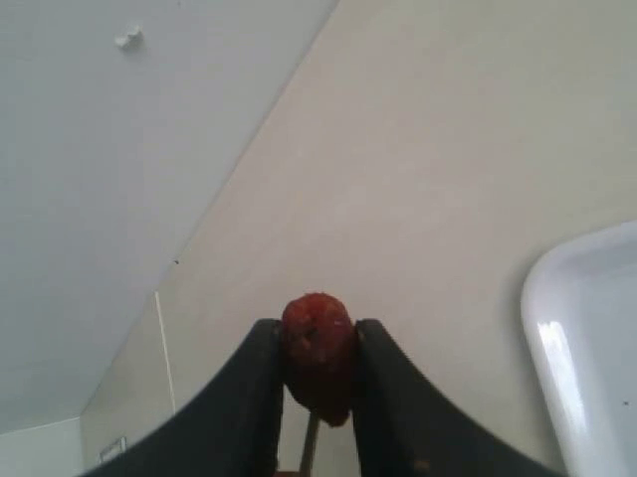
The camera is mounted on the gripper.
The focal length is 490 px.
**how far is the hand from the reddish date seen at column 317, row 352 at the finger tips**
Distance is 0.6in.

